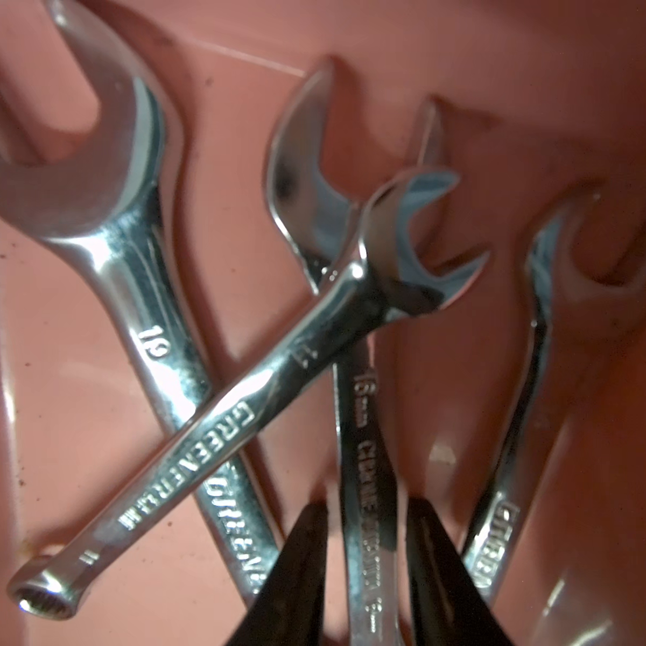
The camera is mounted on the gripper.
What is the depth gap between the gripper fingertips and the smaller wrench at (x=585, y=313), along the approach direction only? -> 0.9 cm forward.
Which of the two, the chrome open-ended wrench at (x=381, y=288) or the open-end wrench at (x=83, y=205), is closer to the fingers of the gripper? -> The chrome open-ended wrench, it's closer.
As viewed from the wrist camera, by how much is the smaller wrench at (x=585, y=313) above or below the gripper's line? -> Go 5.3 cm up.
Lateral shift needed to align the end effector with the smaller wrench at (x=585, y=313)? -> Close to 4.8 cm right.
